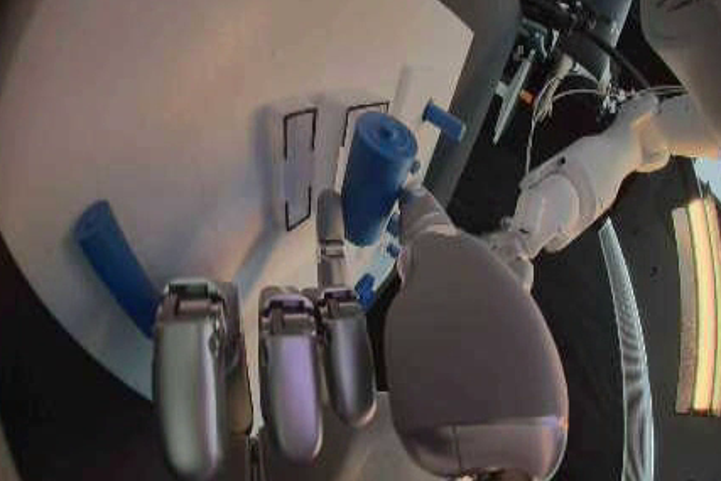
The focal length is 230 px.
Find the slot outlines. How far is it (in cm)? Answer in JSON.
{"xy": [298, 166], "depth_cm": 10.7}
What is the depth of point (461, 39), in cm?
20.0
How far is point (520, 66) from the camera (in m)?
1.092
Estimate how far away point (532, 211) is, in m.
0.297
